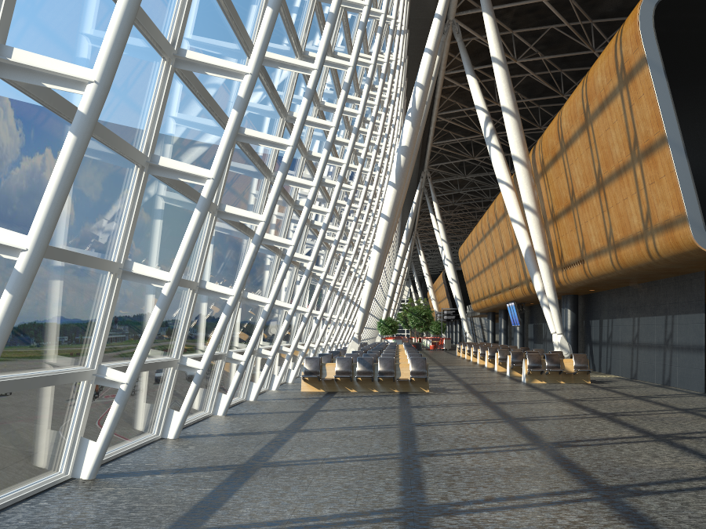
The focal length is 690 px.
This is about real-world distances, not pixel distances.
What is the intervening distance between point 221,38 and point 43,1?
152 inches

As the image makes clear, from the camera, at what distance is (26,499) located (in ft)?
20.0

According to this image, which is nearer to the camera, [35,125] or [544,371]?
[35,125]

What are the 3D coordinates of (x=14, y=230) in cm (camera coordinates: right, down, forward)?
(-254, -25, 528)

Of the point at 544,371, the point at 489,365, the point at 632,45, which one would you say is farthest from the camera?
the point at 489,365

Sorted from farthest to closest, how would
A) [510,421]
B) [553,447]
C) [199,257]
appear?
[510,421] > [199,257] > [553,447]

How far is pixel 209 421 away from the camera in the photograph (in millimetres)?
11524

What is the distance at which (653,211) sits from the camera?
49.5 feet

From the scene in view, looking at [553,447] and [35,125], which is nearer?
[35,125]

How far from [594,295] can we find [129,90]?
23.1m

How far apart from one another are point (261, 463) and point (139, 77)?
4.26 m

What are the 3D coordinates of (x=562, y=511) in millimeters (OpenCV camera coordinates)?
(1764, 2070, 5610)

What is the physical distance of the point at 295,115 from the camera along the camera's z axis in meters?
12.8

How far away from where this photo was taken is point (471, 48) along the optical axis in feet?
128

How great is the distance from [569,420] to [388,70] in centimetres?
1973

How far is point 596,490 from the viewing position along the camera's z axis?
20.9ft

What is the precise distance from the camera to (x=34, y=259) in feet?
14.4

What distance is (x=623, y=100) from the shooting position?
1548 cm

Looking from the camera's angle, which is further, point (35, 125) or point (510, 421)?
point (510, 421)

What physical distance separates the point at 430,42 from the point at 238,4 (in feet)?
51.8

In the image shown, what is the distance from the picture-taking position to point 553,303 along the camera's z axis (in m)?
24.6

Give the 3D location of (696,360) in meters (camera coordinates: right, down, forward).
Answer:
(8.71, 2.42, 17.26)

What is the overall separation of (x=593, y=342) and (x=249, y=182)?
751 inches
